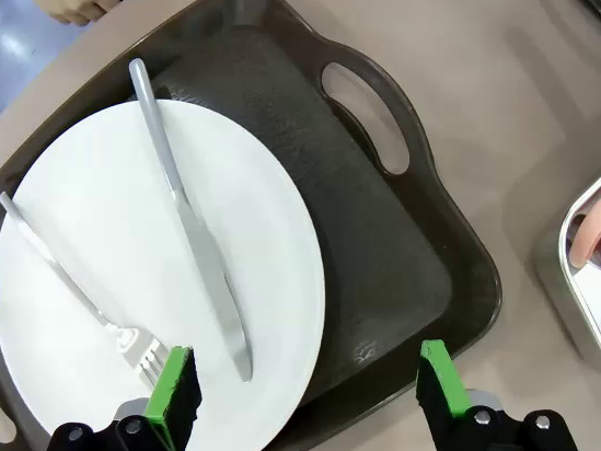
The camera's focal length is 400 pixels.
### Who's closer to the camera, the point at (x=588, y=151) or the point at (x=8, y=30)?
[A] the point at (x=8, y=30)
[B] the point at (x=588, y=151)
[B]

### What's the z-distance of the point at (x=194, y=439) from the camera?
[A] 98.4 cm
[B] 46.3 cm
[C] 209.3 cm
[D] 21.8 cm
[D]

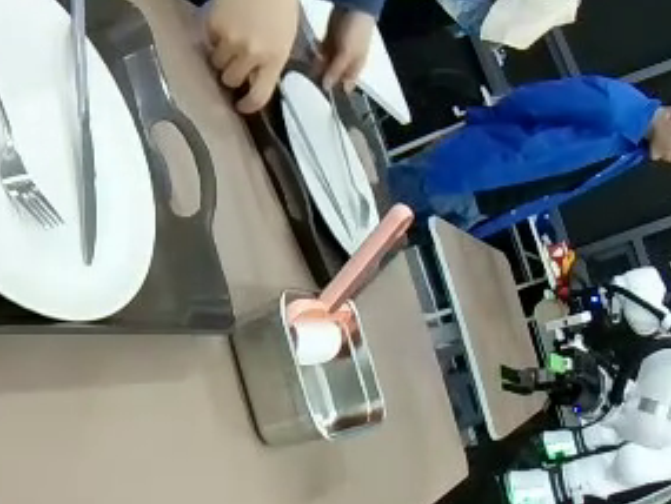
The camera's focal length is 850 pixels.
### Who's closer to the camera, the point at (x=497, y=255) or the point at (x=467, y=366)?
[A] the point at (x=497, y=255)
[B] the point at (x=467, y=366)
[B]

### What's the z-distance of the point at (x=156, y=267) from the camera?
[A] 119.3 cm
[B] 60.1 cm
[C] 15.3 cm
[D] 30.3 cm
[B]

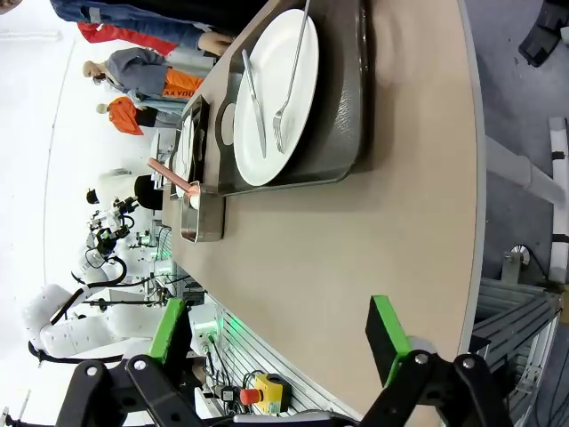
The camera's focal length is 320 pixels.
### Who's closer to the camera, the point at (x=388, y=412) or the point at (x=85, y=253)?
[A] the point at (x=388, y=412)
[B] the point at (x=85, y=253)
[A]

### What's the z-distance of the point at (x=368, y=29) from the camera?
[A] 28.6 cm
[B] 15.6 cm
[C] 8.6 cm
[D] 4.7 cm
[A]

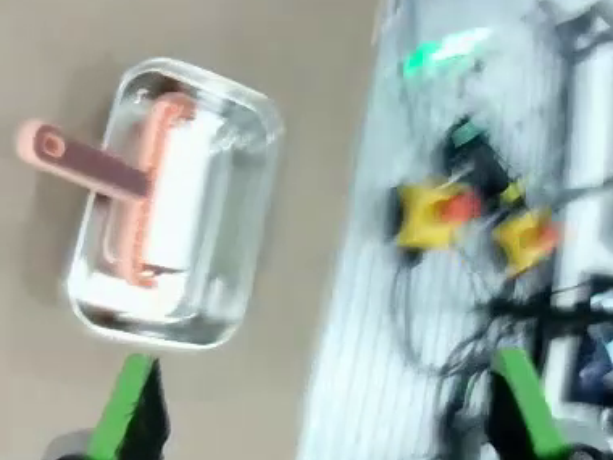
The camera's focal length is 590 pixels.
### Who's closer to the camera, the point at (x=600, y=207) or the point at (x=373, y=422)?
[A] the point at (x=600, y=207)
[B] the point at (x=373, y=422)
[B]

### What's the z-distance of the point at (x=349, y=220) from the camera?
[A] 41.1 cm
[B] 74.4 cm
[B]

